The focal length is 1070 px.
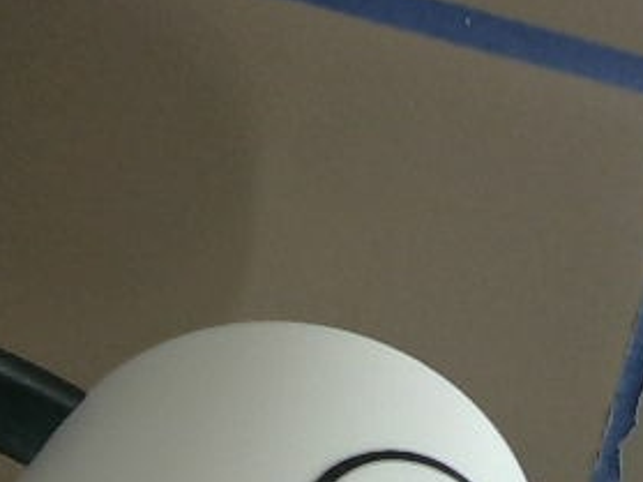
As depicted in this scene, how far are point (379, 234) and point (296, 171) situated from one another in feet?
0.084

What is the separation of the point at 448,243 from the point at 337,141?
38mm

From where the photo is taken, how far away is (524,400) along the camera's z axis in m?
0.279

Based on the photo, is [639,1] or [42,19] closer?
[42,19]

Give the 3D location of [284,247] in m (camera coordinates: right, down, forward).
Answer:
(-0.008, 0.002, 0.256)

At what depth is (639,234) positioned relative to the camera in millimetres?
275

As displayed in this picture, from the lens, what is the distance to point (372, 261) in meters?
0.261

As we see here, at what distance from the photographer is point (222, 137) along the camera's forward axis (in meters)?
0.248

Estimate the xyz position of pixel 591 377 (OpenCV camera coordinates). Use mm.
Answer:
(72, 37, 282)

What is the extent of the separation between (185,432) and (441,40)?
151 millimetres

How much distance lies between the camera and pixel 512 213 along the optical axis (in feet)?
0.872

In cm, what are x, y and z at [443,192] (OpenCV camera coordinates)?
(3.0, -1.2, 26.1)

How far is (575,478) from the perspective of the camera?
0.288 meters

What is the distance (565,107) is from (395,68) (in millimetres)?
45

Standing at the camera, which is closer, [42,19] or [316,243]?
[42,19]

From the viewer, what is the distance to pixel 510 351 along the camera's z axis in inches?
10.81

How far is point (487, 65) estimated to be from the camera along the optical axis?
0.839ft

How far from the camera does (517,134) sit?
261mm

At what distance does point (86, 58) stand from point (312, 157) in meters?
0.054
